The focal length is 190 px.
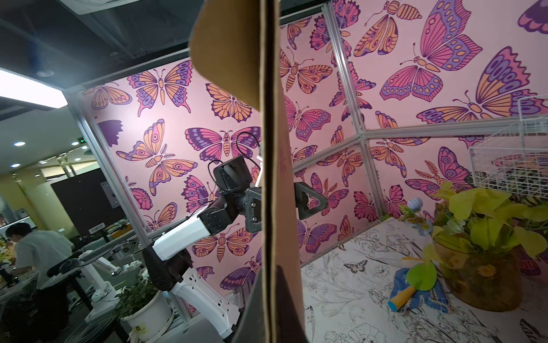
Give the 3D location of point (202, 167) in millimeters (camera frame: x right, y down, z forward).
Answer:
(-276, -2, 798)

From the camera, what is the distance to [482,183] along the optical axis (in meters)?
0.531

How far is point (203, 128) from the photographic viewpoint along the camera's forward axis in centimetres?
78.3

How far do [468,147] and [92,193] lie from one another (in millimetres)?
1318

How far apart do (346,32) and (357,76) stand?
0.169 meters

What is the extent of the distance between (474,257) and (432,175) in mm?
291

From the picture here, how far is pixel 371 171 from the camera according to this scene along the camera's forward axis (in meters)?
0.945

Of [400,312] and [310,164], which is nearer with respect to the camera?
[400,312]

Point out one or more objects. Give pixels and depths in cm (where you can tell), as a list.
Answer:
- bag (269, 178)
- leafy potted plant (486, 225): 45.3 cm

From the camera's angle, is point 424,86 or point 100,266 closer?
point 424,86

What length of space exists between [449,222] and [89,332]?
202.6 centimetres

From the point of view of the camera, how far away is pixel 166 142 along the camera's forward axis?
757mm

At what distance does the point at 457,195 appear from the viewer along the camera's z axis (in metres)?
0.475

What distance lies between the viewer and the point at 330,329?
58.2cm

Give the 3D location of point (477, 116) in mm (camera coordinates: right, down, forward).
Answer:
(546, -126, 502)

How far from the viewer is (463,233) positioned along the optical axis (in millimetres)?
492

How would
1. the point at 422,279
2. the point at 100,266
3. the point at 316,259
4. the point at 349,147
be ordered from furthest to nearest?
1. the point at 100,266
2. the point at 349,147
3. the point at 316,259
4. the point at 422,279

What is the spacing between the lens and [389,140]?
799 mm
